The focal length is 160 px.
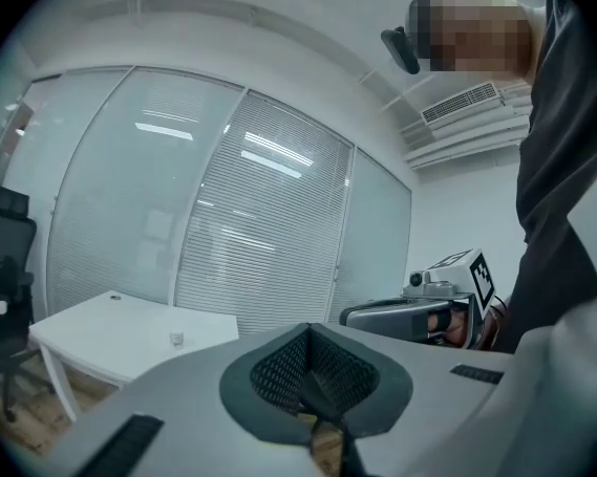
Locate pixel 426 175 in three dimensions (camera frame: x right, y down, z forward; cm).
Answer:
(182.0, -93.5, 181.5)

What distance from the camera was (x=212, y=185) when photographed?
0.888 meters

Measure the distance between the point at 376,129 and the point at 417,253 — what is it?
156.0cm

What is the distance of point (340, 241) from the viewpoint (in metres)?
1.234

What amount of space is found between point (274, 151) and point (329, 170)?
1.549 feet

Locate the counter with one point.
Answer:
[96,341]

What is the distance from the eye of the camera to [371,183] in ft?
4.731

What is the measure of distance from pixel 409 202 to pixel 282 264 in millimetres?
1793

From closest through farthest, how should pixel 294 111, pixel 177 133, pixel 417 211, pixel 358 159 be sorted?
pixel 177 133 → pixel 294 111 → pixel 358 159 → pixel 417 211

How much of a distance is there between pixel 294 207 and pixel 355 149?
34.55 inches

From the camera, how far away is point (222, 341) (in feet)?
1.871

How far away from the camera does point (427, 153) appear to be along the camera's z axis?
4.978 feet

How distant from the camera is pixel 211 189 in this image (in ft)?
2.906

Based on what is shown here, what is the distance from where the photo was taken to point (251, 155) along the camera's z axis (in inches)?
39.05

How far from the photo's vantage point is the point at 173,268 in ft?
2.468

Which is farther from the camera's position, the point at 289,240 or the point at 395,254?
the point at 395,254

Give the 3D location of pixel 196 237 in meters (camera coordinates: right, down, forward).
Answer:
(-0.594, -0.011, 0.842)

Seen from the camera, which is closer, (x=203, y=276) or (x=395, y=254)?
(x=203, y=276)
